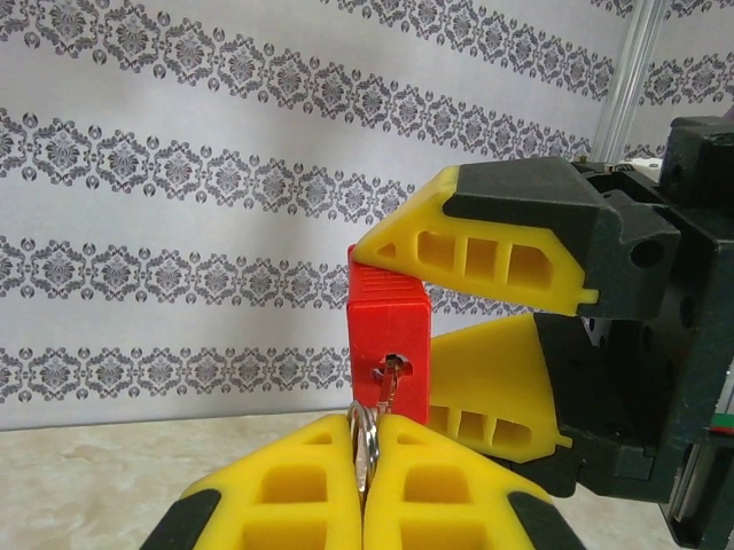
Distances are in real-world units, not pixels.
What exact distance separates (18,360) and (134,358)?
0.408ft

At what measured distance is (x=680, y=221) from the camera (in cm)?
9.6

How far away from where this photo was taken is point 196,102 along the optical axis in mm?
533

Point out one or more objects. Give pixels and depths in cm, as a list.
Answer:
- padlock (389, 332): 11.1 cm
- silver key (390, 387): 11.4 cm

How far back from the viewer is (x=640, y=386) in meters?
0.113

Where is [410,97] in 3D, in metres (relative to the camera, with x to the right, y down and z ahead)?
(0.072, -0.258, 0.642)

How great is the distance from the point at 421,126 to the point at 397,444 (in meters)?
0.641

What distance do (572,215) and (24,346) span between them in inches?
24.61

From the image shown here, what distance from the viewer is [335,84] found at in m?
0.595

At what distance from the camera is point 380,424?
8.8 cm

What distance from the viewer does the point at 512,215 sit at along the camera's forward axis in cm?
10.0

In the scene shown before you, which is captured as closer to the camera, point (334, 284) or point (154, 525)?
point (154, 525)

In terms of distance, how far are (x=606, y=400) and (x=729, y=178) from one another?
6.1 cm

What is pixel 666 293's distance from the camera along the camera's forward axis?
101 mm

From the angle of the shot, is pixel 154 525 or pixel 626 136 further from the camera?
pixel 626 136

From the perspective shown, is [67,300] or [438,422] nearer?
[438,422]

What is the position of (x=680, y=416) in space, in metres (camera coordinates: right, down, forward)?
(0.070, 0.030, 0.098)

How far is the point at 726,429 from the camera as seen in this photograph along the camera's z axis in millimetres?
99
